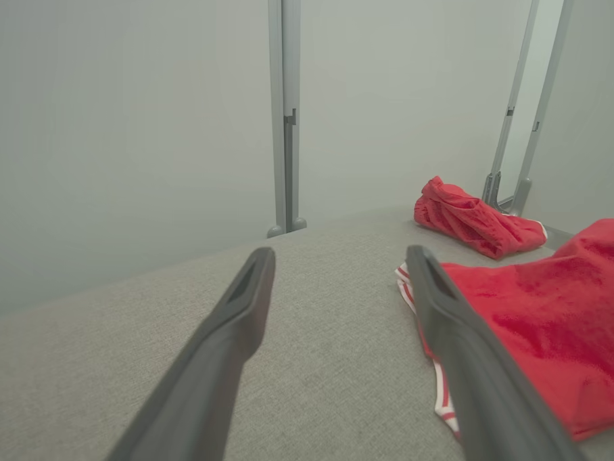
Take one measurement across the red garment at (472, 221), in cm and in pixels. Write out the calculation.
Physical size ~ 16.9 cm
Edge pixels: (420, 197), (534, 249)
Size in the image = sqrt((534 - 420)**2 + (249 - 197)**2) = 125 px
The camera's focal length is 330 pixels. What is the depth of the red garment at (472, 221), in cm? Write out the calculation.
Distance from the camera = focal length * physical size / size in the image = 330 * 16.9 / 125 = 44.6 cm
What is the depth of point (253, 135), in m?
0.677
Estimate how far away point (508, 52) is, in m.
1.109
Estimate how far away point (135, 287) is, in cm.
33.6
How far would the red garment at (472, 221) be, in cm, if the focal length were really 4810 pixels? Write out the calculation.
Distance from the camera = focal length * physical size / size in the image = 4810 * 16.9 / 125 = 650.3 cm
